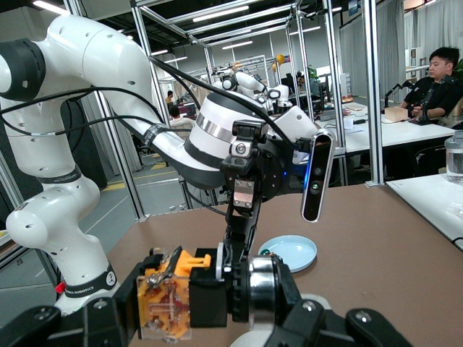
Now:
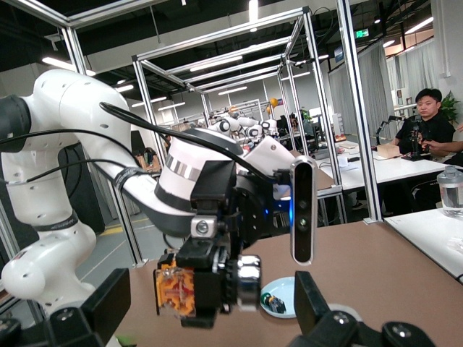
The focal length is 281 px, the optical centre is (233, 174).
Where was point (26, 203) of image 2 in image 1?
[28, 155]
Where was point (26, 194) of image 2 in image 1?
[27, 145]
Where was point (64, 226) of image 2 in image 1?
[67, 180]
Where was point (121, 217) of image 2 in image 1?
[123, 173]
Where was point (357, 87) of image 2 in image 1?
[372, 45]
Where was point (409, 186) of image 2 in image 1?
[413, 151]
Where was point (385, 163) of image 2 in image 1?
[391, 127]
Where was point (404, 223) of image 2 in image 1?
[406, 187]
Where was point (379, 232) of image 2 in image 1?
[380, 195]
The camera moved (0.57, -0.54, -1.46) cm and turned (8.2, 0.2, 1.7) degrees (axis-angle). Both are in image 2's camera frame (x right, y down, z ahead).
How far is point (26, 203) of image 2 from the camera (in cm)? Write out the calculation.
Same point in image 1: (28, 155)
Lens distortion: small
Without the rotation = (28, 155) rotated by (-8.2, -0.2, -1.7) degrees = (26, 201)
Disparity in y = 201 − 203 = -2 px, too small to triangulate
Depth by eye ≈ 58.7 cm
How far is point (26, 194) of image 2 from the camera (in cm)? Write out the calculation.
Same point in image 1: (27, 145)
Lens distortion: small
Without the rotation = (27, 145) rotated by (-8.2, -0.2, -1.7) degrees = (26, 191)
Disparity in y = 191 − 194 = -3 px, too small to triangulate
Depth by eye ≈ 57.8 cm
